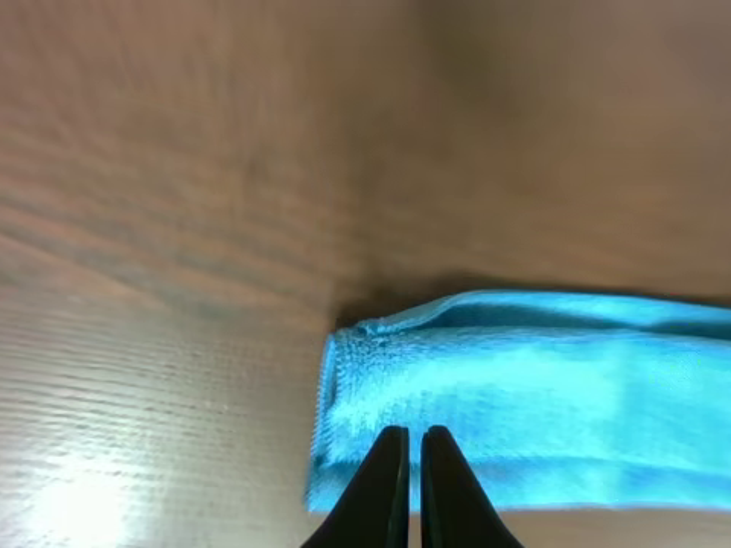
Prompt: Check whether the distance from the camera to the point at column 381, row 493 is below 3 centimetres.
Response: no

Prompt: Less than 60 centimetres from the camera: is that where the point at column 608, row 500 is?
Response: yes

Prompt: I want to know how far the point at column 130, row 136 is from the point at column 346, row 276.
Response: 11.9 centimetres

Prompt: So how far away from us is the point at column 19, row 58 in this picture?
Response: 22.6 centimetres

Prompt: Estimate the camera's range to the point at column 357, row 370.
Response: 24.8 centimetres

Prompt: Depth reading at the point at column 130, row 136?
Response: 23.5 centimetres

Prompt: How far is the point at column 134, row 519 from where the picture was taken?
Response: 23.8 centimetres

